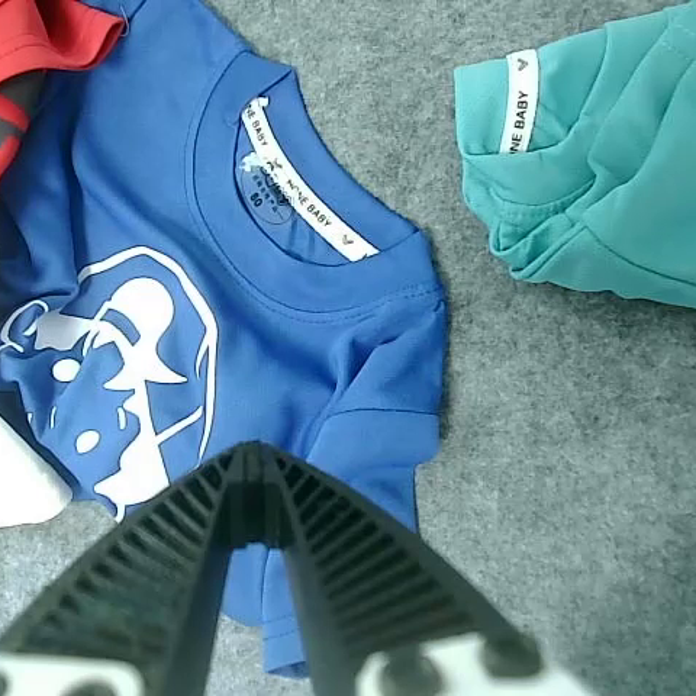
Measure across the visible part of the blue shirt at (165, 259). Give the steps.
Physical size: about 19.8 cm
Endpoints: (1, 255), (431, 266)
Size in pixels = sqrt((431 - 1)^2 + (266 - 255)^2) = 430 px
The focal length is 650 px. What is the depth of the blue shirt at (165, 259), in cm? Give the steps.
Depth = focal length * physical size / size in pixels = 650 * 19.8 / 430 = 29.9 cm
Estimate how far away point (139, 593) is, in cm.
8.9
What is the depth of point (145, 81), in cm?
30.4
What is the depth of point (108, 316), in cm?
30.4
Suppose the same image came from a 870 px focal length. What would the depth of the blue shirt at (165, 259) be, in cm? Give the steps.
Depth = focal length * physical size / size in pixels = 870 * 19.8 / 430 = 40.1 cm
